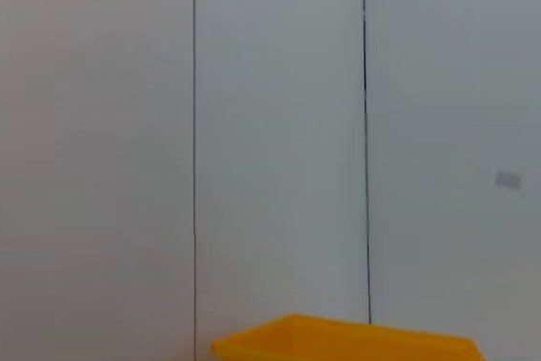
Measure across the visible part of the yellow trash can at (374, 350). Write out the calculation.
True span ≈ 23.2 cm
Edges: (211, 350), (478, 350)
Apparent span = 478 - 211 = 267 px
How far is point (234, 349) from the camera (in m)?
0.489
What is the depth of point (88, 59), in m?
0.479
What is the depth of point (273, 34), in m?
0.710
